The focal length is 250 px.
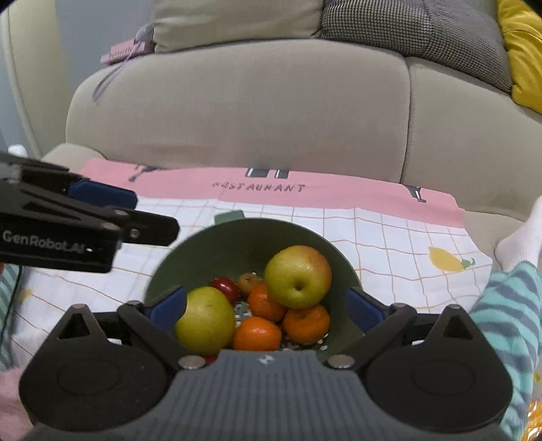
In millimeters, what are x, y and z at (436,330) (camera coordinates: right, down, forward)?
(55, 33, 65)

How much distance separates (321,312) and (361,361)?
0.635ft

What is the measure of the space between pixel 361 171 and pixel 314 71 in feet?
0.736

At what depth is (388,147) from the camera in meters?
0.448

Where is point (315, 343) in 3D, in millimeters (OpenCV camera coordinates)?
(52, 122, 250)

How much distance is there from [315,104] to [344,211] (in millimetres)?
221

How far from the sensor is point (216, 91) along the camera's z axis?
47.3 centimetres

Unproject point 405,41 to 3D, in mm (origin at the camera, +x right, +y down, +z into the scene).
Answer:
(289, -392, 363)

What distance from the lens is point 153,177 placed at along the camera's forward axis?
502mm

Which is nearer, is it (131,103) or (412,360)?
(412,360)

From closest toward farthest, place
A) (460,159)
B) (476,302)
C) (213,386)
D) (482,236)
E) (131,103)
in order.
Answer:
(213,386) → (476,302) → (482,236) → (460,159) → (131,103)

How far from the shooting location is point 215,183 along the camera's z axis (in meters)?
0.475

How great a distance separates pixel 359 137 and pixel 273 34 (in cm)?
29.9

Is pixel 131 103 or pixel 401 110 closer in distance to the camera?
pixel 401 110

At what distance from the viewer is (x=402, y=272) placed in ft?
1.033

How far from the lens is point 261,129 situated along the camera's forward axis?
0.487 m

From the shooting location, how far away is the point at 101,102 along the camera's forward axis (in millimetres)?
533

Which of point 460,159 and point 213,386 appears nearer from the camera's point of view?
point 213,386

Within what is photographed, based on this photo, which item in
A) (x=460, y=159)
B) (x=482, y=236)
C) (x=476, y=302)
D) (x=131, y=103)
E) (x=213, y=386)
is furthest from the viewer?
(x=131, y=103)

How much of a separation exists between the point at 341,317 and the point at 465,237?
0.308 meters

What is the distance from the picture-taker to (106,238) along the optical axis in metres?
0.092

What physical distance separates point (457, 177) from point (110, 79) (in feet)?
2.940

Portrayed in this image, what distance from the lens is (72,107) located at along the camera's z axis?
1.851ft
